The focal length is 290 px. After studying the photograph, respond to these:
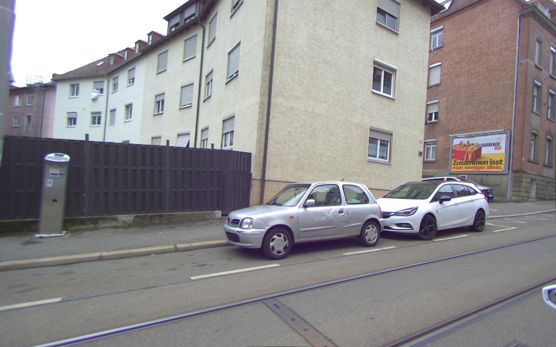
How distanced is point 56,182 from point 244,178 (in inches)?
186

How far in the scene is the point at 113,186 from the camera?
730cm

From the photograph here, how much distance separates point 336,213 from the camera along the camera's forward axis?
230 inches

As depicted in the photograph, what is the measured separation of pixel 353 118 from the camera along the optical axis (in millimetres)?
11381

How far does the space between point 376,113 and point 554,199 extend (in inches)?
664

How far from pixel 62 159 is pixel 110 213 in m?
1.59

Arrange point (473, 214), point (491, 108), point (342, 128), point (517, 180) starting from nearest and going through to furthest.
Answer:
point (473, 214)
point (342, 128)
point (517, 180)
point (491, 108)

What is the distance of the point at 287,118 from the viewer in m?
9.77

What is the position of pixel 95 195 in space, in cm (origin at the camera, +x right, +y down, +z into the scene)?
(-460, 47, 712)

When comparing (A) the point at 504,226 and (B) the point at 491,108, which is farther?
(B) the point at 491,108

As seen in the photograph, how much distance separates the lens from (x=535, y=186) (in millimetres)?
20458

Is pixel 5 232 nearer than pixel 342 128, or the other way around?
pixel 5 232

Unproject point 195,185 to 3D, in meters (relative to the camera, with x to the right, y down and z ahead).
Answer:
(-2.47, 0.28, 8.32)

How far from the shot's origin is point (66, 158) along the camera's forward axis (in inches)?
262

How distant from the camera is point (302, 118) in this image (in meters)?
10.1

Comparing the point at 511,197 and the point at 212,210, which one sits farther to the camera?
the point at 511,197

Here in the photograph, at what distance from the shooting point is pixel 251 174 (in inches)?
360

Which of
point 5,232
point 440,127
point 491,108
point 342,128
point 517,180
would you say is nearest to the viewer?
point 5,232

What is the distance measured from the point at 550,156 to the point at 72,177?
29.9 metres

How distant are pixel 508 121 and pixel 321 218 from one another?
21.1 metres

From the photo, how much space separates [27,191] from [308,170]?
7763mm

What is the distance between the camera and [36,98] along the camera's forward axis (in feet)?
129

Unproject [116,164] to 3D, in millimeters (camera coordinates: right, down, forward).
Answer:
(-4199, -275, 7308)
